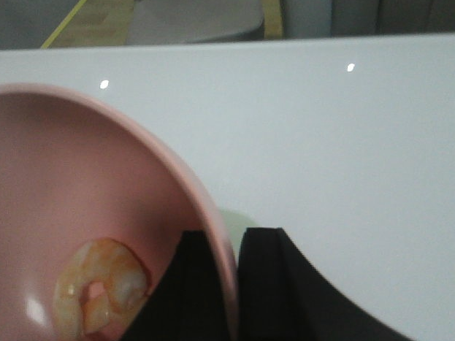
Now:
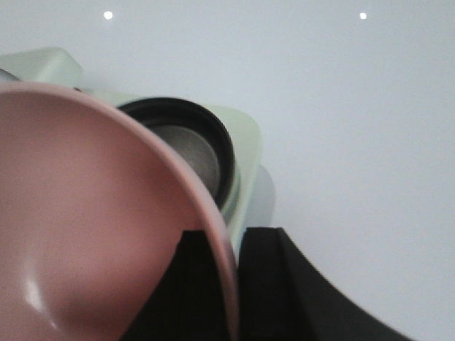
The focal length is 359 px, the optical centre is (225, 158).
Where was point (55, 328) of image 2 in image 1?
out of view
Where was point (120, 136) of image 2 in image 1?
moved
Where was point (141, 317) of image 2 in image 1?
on the gripper
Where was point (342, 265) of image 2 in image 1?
out of view
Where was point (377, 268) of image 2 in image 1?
out of view
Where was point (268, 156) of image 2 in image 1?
hidden
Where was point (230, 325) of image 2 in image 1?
on the gripper
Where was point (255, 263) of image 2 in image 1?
on the gripper
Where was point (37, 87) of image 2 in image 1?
moved
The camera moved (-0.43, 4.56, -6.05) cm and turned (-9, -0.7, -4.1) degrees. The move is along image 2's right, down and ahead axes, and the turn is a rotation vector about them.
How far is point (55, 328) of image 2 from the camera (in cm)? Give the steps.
Match in image 1: out of view, so can't triangulate
Depth: about 15.4 cm
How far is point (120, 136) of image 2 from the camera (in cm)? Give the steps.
Match in image 1: it moved, so can't triangulate
Depth: about 13.2 cm
